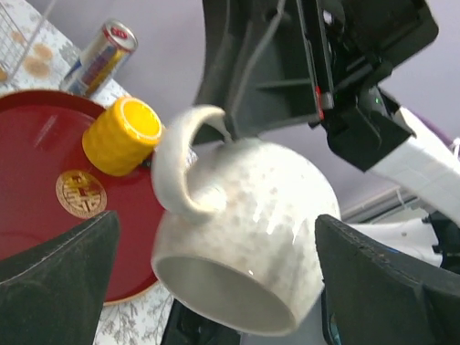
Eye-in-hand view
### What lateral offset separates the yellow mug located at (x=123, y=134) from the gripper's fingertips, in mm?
125mm to the left

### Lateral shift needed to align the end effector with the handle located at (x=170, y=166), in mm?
18mm to the left

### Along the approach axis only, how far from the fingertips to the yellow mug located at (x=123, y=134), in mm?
259mm

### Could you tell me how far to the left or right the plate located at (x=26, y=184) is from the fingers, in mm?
226mm to the left

